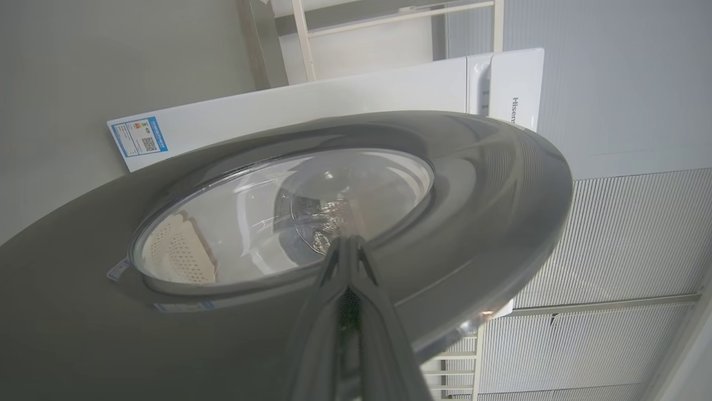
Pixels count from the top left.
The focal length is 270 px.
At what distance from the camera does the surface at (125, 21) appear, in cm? 53.6 centimeters
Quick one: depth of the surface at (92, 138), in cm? 47.5 centimeters
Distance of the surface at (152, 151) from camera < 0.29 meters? nope
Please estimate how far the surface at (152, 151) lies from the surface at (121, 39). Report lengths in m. 0.250 meters
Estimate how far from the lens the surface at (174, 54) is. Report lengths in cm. 65.2 centimeters
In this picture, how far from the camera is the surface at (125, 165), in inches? 21.2 inches
